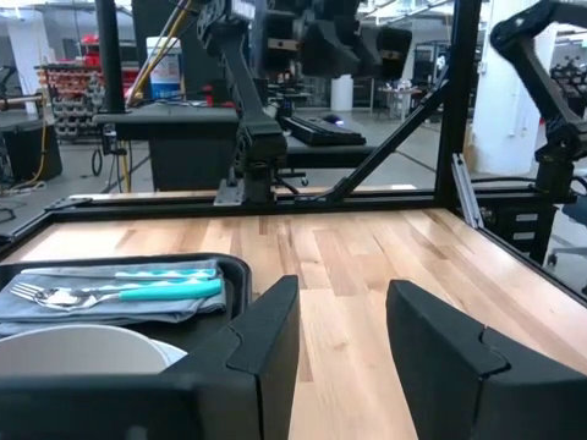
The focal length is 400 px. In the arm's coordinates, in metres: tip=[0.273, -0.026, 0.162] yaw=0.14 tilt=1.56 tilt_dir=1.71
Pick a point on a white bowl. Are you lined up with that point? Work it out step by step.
White bowl: at (80, 348)
Where the gripper would land if lowered vertically: below the image
Error right in the image ≈ -0.172 m
Error up in the image ≈ 0.134 m
Image right, in the arm's axes = (cos(yaw), sin(yaw)) = (cos(0.14), sin(0.14)) = (0.990, 0.140)
Image up, in the arm's axes = (-sin(yaw), cos(yaw)) = (-0.140, 0.990)
Move = error right * image right + error up * image up = -0.172 * (0.990, 0.140) + 0.134 * (-0.140, 0.990) = (-0.189, 0.109) m
Target = tip + move = (0.273, -0.026) + (-0.189, 0.109) = (0.084, 0.083) m
Distance to move = sqrt((-0.189)^2 + 0.109^2) = 0.218 m
Lined up (within 0.02 m)? 0.218 >= 0.02, so no
